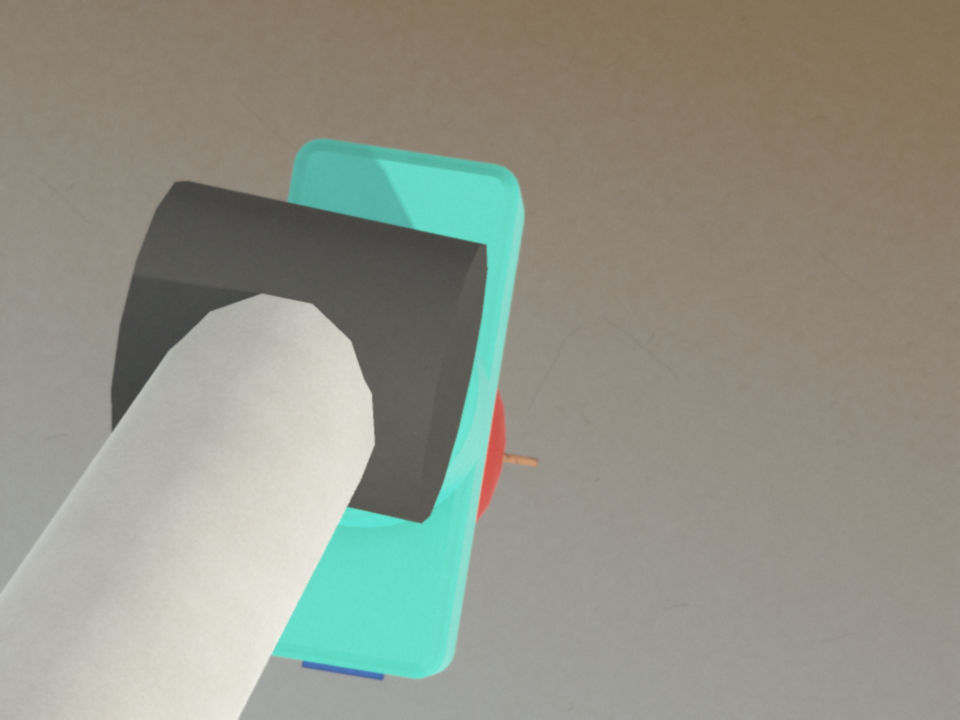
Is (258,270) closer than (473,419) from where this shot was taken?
Yes

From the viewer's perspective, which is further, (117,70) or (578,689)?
(117,70)

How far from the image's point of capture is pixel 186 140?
1.240m

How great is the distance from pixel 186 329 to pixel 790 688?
656mm

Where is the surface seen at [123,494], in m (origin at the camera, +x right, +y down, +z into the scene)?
(-0.056, 0.021, 0.414)

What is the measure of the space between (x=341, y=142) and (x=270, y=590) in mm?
239

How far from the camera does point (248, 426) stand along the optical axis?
436 mm

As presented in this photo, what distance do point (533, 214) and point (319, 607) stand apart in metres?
0.613

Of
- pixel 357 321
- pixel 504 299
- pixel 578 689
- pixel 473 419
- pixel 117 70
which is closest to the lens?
pixel 357 321

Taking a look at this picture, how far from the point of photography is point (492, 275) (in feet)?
2.073

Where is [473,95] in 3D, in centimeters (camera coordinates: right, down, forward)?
(-0.3, -12.6, 126.1)

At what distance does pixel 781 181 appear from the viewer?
123.9 cm

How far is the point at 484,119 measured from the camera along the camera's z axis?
4.112 ft

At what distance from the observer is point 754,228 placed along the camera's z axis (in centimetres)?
122.2

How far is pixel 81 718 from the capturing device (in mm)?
367

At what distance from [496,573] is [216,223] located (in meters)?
0.646

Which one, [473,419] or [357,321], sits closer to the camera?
[357,321]

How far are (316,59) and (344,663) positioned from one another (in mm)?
680

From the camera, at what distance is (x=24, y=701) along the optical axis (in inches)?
14.42

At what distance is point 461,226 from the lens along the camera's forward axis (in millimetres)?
633

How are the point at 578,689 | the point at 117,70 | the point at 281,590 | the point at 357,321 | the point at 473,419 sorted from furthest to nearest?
the point at 117,70 → the point at 578,689 → the point at 473,419 → the point at 357,321 → the point at 281,590

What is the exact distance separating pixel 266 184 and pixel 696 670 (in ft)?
1.026

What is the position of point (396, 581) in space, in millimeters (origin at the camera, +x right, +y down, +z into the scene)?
(-20, 52, 625)
